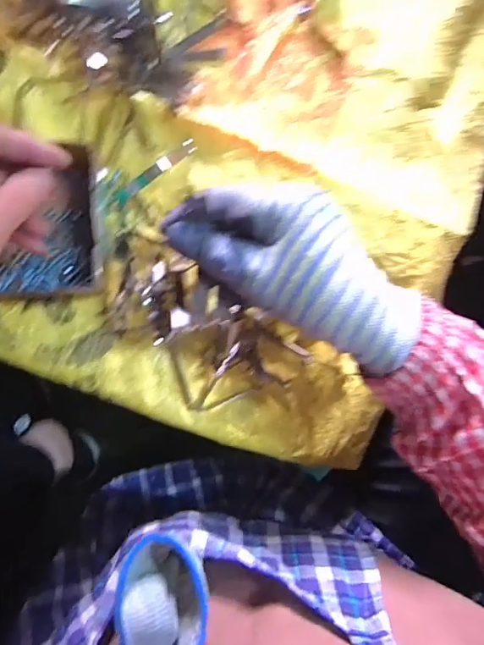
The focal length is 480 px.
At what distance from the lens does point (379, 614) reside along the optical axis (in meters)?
0.266

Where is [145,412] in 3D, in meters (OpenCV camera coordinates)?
(-0.077, 0.072, 0.381)

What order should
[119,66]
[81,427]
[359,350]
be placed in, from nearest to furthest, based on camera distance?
[359,350]
[119,66]
[81,427]

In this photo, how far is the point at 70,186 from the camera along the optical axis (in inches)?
14.36

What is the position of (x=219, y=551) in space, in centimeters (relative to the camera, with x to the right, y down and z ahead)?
(-1.3, 13.6, 28.3)

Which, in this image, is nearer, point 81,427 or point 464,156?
point 464,156

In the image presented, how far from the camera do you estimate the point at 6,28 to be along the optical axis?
35.7 cm

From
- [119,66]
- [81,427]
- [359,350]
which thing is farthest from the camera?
[81,427]

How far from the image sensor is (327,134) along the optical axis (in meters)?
0.392

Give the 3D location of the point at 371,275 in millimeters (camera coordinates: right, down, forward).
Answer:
(72, -26, 266)

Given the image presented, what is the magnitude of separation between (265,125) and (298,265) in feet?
0.613

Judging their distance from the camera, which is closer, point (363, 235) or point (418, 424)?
point (418, 424)

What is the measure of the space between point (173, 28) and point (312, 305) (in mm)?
272

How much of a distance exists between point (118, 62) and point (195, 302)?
0.194m

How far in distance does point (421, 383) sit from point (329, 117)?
9.67 inches

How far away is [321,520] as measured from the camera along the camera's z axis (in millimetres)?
457

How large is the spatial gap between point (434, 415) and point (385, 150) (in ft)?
0.766

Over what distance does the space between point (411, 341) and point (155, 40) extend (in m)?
0.305

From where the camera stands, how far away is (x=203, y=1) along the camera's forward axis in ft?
1.256

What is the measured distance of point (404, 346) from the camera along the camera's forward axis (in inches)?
10.05

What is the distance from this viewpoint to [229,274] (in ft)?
0.879

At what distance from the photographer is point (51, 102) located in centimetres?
36.4

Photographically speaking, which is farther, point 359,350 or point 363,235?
point 363,235
